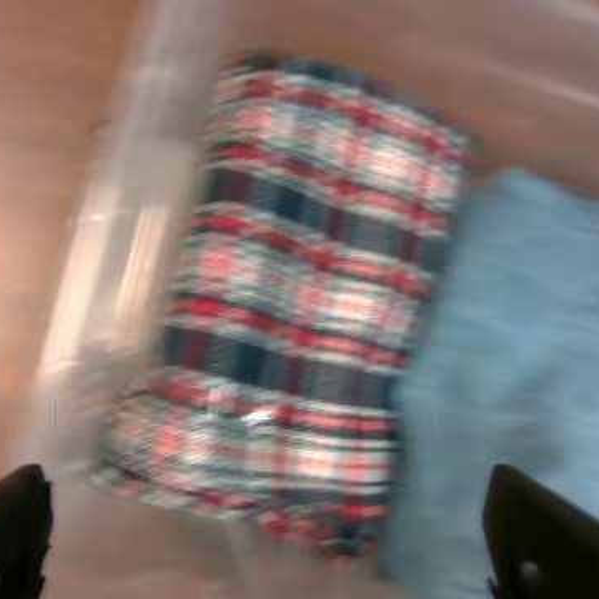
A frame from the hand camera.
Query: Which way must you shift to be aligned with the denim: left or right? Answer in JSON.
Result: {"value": "right"}
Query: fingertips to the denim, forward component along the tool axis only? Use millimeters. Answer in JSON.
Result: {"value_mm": 154}
